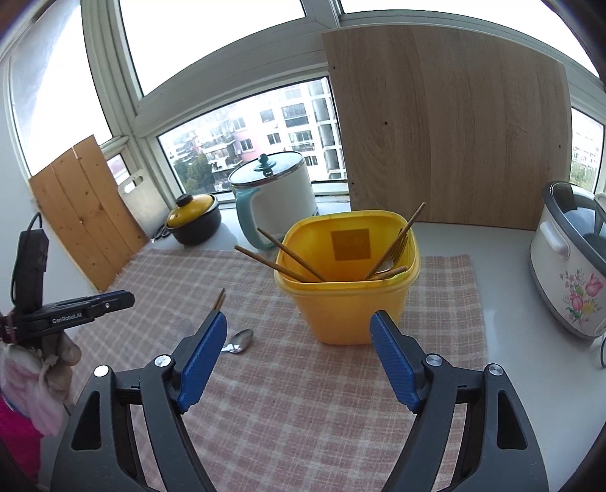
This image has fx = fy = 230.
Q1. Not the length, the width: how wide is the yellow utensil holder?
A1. The yellow utensil holder has a width of 133 mm.

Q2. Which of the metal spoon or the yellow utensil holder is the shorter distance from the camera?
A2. For the metal spoon versus the yellow utensil holder, closer to the camera is the yellow utensil holder.

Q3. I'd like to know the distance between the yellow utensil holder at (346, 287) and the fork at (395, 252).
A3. The yellow utensil holder and the fork are 99 mm apart.

